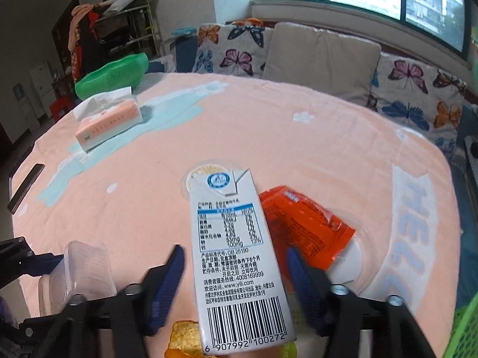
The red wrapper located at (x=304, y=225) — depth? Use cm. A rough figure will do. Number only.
18
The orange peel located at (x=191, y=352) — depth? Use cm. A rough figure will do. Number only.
12
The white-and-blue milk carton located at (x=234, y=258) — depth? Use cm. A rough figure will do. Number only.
9
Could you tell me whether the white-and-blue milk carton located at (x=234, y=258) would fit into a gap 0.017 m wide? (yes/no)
no
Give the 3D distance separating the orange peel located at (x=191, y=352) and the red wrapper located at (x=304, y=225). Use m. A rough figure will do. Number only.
0.14
